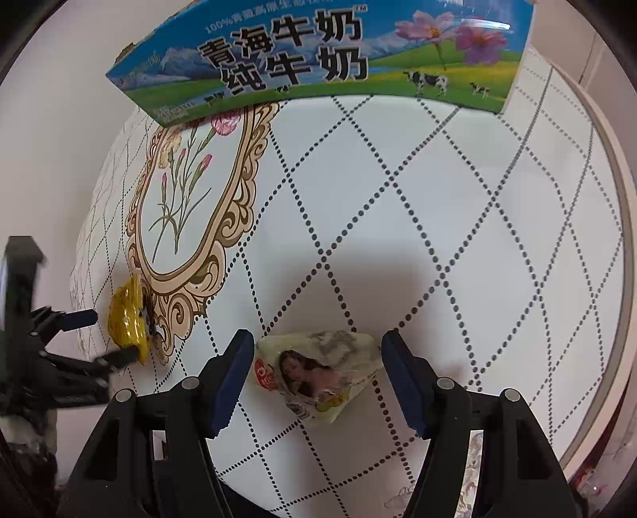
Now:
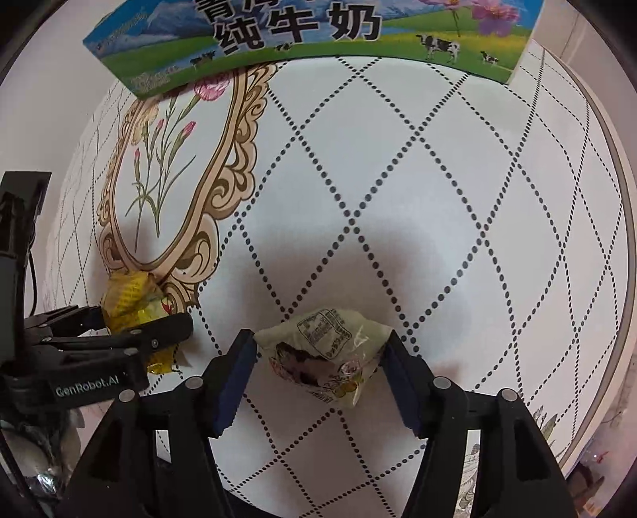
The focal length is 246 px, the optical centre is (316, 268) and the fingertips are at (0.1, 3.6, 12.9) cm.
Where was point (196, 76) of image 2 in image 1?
[211, 111]
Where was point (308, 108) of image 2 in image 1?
[299, 152]
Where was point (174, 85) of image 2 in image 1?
[194, 117]
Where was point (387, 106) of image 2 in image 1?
[369, 151]
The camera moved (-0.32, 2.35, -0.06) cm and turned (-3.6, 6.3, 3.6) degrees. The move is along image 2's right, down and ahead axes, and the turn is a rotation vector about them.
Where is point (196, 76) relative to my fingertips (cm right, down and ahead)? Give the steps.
Match in image 1: (211, 111)
Lens distortion: too large to triangulate
Depth by eye ≈ 14.4 cm
Right of the camera ≈ -10.5 cm
Down from the camera ≈ -16.7 cm
Offset = (right, down, depth) − fingertips = (-10.5, -16.7, 14.4) − (0.1, 3.6, 12.9) = (-10.6, -20.3, 1.5) cm
If I closed now, would that point be between the fingertips? no
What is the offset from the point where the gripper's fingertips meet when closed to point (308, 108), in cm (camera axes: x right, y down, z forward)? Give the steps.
Match in image 1: (299, 152)
Lens distortion: too large to triangulate
Depth by eye ≈ 12.5 cm
Right of the camera ≈ -0.5 cm
Down from the camera ≈ -9.6 cm
Offset = (right, down, depth) − fingertips = (-0.5, -9.6, 12.5) − (0.1, 3.6, 12.9) = (-0.6, -13.2, -0.4) cm
If I closed now, would that point be between the fingertips? no
